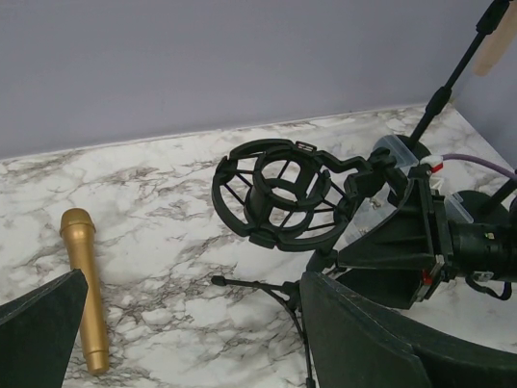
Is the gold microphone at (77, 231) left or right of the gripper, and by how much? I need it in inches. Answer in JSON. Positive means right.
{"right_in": -7.1}

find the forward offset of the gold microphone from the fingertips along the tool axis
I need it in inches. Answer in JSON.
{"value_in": 10.2}

